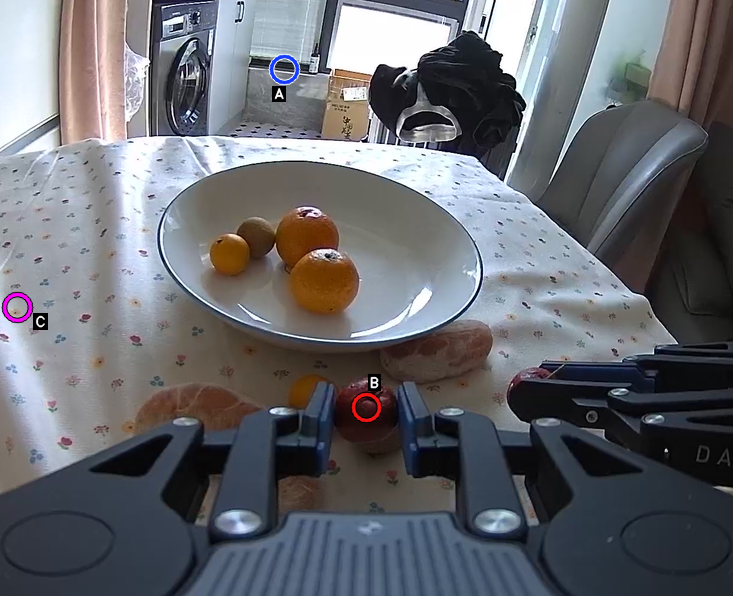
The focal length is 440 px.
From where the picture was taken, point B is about 132 millimetres away.
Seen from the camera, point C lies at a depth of 213 millimetres.
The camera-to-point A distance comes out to 2514 millimetres.
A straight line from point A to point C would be 2739 millimetres long.
